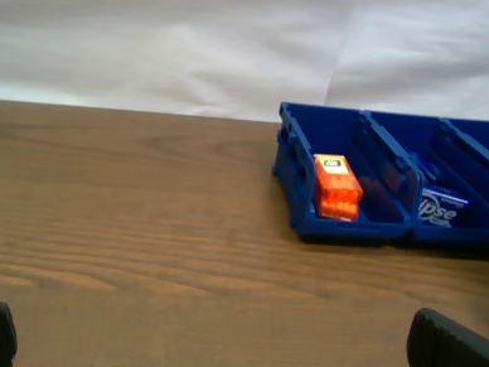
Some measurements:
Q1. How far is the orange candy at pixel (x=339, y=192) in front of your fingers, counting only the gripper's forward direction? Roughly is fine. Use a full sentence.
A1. Depth-wise, along the approach, the orange candy at pixel (x=339, y=192) lies in front of the fingers by 292 millimeters.

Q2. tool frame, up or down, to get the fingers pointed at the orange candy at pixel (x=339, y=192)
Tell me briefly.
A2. Go down.

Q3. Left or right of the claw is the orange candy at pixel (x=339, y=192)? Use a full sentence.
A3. Aligning the TCP with the orange candy at pixel (x=339, y=192) requires a shift to the right.

